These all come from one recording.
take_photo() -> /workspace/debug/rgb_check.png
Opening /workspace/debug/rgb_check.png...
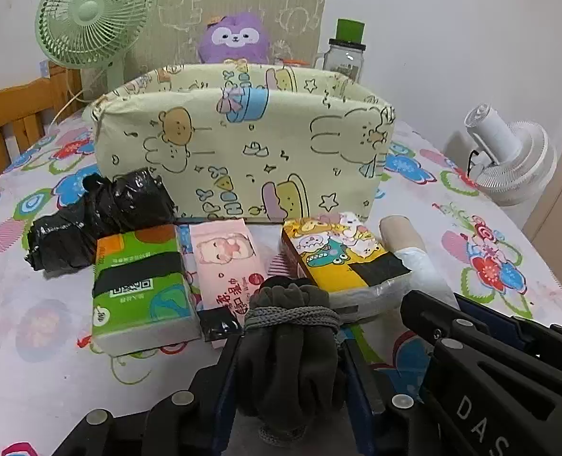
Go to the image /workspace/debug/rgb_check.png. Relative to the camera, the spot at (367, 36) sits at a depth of 0.580 m.
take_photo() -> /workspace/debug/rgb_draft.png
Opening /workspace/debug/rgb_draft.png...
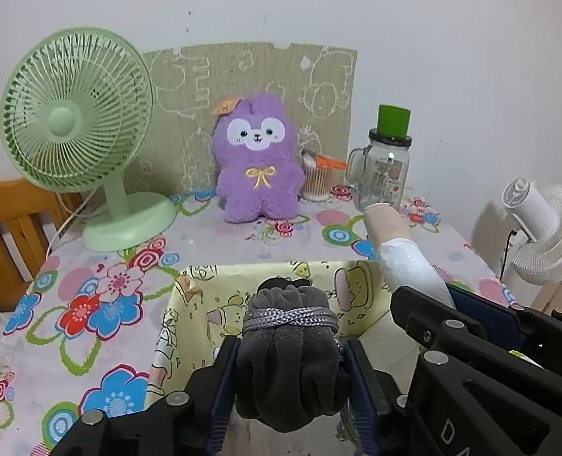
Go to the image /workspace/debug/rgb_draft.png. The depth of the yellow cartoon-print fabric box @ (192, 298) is 0.201 m.
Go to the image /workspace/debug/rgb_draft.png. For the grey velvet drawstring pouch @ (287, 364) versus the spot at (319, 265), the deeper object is the spot at (319, 265).
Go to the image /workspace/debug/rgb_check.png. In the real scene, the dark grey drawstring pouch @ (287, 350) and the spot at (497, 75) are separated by 1.005 m, point to point.
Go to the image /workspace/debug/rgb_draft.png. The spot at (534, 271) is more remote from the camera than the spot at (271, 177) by 0.077 m.
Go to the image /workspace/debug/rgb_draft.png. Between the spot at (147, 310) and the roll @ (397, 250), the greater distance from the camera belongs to the spot at (147, 310).
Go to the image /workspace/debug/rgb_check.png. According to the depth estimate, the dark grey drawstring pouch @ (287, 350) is 0.097 m from the camera.
